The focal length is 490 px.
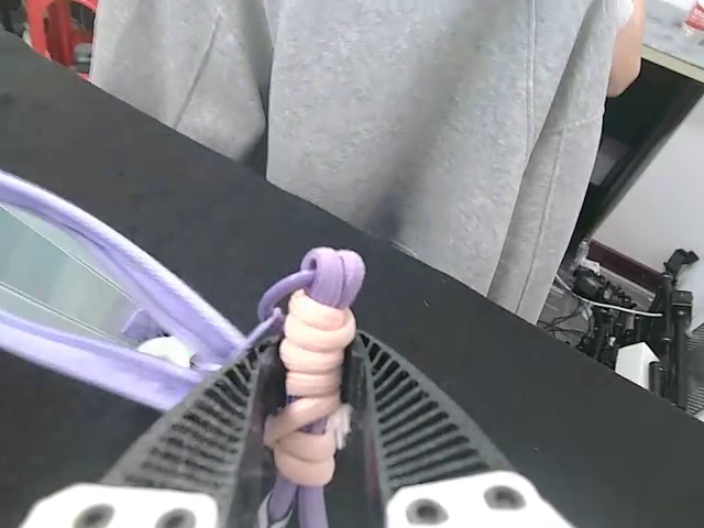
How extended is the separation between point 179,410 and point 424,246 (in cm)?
39.2

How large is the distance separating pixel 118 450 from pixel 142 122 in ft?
0.992

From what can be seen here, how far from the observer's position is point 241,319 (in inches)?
13.53

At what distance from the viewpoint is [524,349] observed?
0.384m

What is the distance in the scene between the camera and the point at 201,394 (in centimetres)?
10.5

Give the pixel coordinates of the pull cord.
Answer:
(317, 309)

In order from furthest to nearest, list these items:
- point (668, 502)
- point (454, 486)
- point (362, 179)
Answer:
point (362, 179)
point (668, 502)
point (454, 486)

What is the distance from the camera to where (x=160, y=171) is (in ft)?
1.378

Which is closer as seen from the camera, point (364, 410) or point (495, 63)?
point (364, 410)

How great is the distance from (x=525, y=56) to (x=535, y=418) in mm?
271

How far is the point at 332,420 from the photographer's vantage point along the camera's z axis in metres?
0.125

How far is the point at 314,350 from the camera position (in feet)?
0.405

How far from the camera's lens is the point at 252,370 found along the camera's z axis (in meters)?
0.118

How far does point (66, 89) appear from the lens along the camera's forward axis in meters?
0.462

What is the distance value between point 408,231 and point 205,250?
195 mm

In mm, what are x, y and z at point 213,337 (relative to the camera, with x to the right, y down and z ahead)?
(-47, 23, 157)

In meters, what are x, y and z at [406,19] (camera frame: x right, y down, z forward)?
(0.036, -0.195, 0.396)

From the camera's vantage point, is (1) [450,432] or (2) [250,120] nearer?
(1) [450,432]
